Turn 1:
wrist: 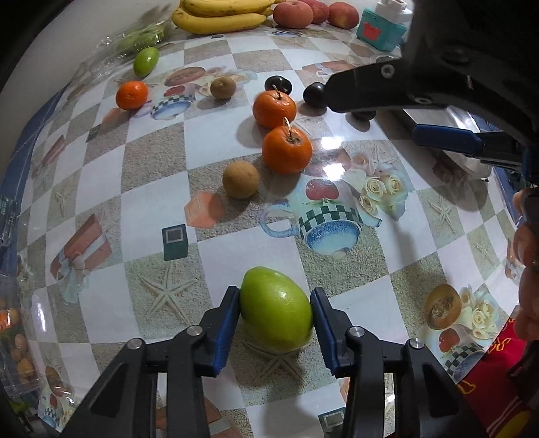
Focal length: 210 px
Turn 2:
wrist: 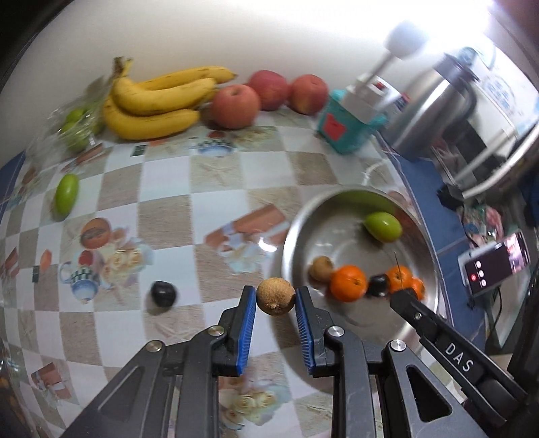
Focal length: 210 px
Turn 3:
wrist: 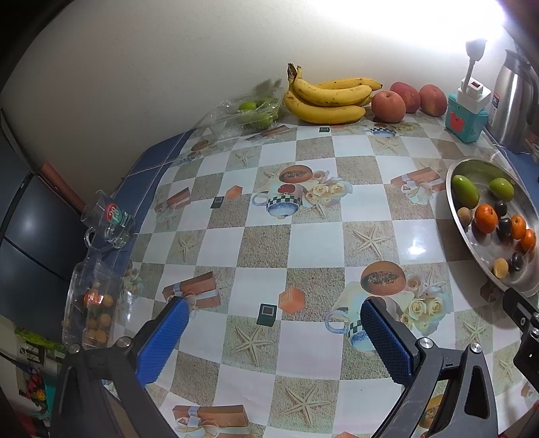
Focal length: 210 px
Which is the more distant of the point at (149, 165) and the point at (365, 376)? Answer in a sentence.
Between the point at (365, 376) and the point at (149, 165), the one that lies farther from the camera is the point at (149, 165).
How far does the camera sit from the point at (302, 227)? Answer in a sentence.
The distance between the lens and the point at (302, 227) is 26.5 cm.
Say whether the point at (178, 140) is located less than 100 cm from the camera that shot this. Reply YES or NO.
YES.
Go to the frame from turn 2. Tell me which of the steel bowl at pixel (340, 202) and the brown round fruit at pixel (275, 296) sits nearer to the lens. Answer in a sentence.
Looking at the steel bowl at pixel (340, 202) and the brown round fruit at pixel (275, 296), what sits nearer the lens is the brown round fruit.
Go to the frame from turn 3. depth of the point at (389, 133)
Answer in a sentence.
Along the camera's viewing axis, the point at (389, 133) is 30.8 cm out.
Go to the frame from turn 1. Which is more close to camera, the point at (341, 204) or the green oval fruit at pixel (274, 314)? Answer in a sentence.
The nearer to the camera, of the point at (341, 204) and the green oval fruit at pixel (274, 314), is the green oval fruit at pixel (274, 314).
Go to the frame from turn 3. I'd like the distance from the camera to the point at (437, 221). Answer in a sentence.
Seen from the camera, the point at (437, 221) lies at a depth of 20.9 cm.
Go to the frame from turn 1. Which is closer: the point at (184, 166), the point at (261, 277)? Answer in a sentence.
Comparing the point at (184, 166) and the point at (261, 277), the smaller distance from the camera belongs to the point at (261, 277).
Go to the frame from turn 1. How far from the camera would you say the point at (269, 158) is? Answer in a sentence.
In camera coordinates, the point at (269, 158) has a depth of 13.7 cm.
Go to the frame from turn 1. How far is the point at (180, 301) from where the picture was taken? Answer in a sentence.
The z-distance from the camera to the point at (180, 301) is 13.0 cm.
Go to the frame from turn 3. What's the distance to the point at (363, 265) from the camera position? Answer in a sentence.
The distance between the lens and the point at (363, 265) is 21.6 cm.
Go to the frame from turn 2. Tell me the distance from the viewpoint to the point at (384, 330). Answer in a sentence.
Along the camera's viewing axis, the point at (384, 330) is 21.5 cm out.
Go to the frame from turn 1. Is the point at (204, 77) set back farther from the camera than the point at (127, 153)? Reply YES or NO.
YES.
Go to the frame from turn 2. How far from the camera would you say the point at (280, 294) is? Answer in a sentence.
The point at (280, 294) is at a depth of 12.2 cm.
